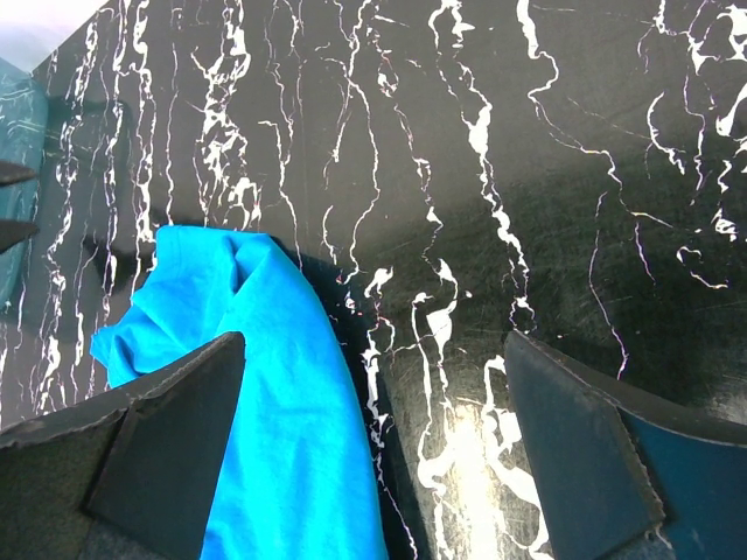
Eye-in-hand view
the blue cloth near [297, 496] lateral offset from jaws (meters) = left by 0.041
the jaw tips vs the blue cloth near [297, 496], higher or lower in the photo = higher
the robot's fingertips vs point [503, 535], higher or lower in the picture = higher
